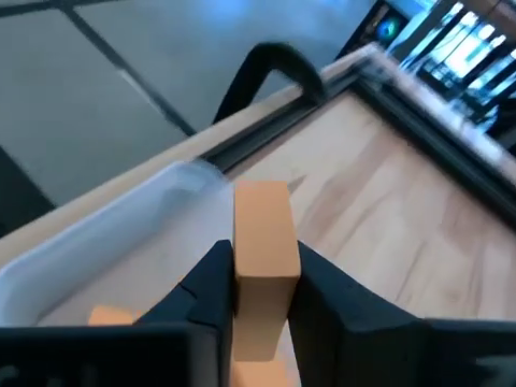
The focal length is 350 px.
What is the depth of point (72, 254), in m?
0.166
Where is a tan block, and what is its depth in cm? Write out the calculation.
Pixel: (264, 238)
Edges: (235, 271), (300, 271)
Apparent size = 300 - 235 = 65 px
True size ≈ 1.5 cm
Distance from the camera = focal length · true size / apparent size = 350 · 1.5 / 65 = 8.1 cm
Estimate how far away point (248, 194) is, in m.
0.097
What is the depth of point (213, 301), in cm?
6.7
